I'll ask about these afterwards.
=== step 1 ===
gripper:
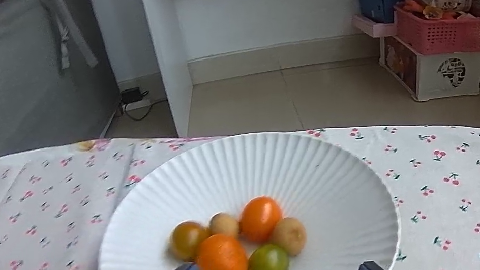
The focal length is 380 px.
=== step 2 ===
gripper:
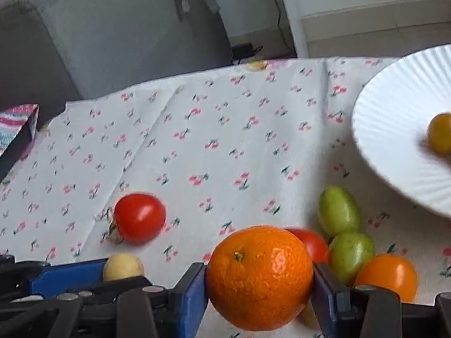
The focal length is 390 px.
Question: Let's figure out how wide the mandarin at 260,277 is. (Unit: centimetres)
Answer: Just about 3.6 cm.

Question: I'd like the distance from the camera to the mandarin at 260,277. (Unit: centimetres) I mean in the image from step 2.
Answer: Roughly 12.1 cm from the viewpoint.

